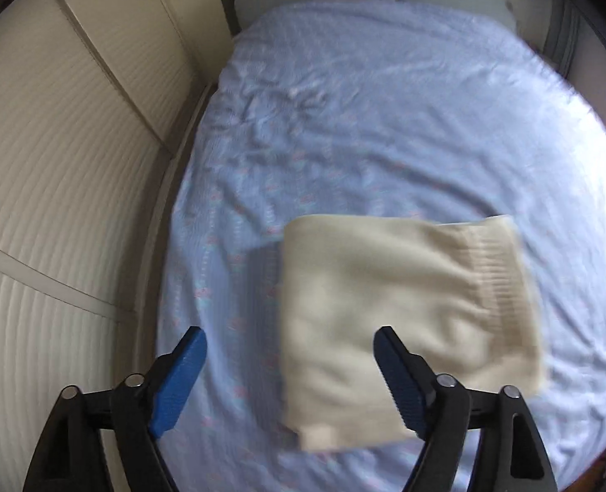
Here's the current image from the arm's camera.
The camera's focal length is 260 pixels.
Which of the spot at column 314, row 415 and the spot at column 205, row 319 is the camera farther from?
A) the spot at column 314, row 415 B) the spot at column 205, row 319
B
Would you say the spot at column 378, row 287 lies more than 0.45 metres from where the camera is?
A) Yes B) No
B
For the spot at column 346, row 461 and the spot at column 91, row 298, whose distance to the camera is larger?
A) the spot at column 91, row 298 B) the spot at column 346, row 461
A
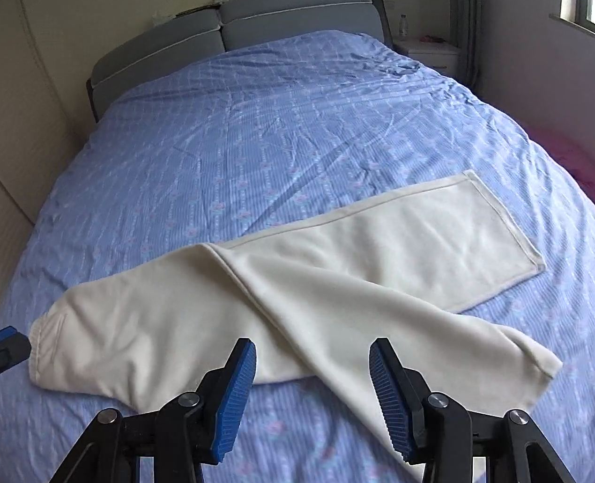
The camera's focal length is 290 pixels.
Which of the spot at column 223, row 156 and the spot at column 451, row 144 is the camera farther from?
A) the spot at column 223, row 156 B) the spot at column 451, row 144
A
Would you say the spot at column 70, row 238 lies more than 1.2 metres from where the camera is?
A) Yes B) No
B
For the spot at column 440, row 406 and the spot at column 283, row 428, whose distance to the camera is larger?
A) the spot at column 283, row 428 B) the spot at column 440, row 406
A
